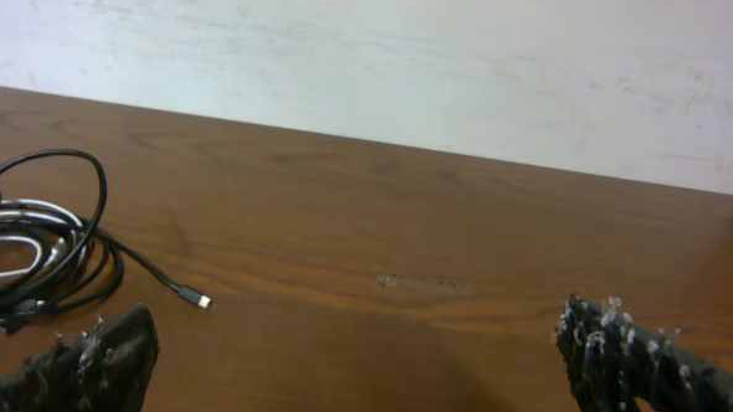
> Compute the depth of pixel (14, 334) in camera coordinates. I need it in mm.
264 millimeters.
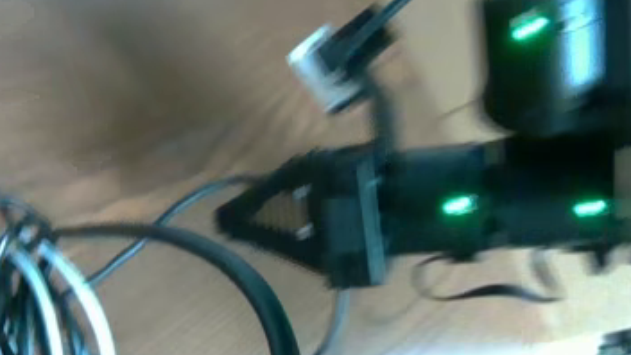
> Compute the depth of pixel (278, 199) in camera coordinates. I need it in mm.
319 millimeters.
